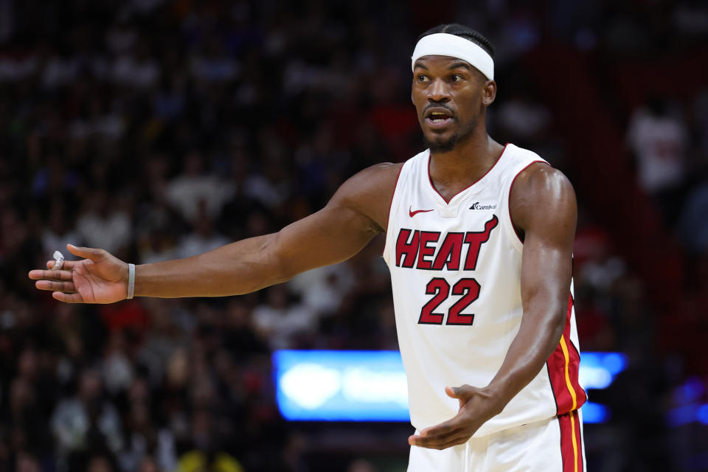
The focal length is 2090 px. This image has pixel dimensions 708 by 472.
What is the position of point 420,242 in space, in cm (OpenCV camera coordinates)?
(30, 3, 928)

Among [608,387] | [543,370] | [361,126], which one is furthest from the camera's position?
[361,126]

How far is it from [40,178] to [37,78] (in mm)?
3121

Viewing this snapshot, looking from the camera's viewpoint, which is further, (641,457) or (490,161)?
(641,457)

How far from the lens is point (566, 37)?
1304 inches

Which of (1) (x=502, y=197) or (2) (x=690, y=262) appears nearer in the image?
(1) (x=502, y=197)

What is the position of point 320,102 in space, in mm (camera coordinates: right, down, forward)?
(-467, -1864, 29109)

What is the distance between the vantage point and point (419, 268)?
9203mm

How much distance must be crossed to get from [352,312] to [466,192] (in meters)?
14.1

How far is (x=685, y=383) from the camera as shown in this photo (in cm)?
2392

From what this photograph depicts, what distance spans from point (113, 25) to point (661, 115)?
26.0 ft

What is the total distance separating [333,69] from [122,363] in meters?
8.76

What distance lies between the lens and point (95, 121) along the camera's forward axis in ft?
89.4

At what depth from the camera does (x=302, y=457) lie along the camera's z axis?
21703 millimetres

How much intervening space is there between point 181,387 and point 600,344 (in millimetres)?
4710

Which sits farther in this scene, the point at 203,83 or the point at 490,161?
the point at 203,83

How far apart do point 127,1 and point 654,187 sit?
822 cm

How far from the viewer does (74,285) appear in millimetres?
9758

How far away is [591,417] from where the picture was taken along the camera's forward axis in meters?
22.9

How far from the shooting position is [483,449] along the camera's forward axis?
8.91 metres

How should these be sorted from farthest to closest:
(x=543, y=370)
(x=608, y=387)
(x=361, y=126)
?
(x=361, y=126)
(x=608, y=387)
(x=543, y=370)

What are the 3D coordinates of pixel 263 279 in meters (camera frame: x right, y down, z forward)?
(-0.44, 0.21, 10.23)

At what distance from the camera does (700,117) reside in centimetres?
2995
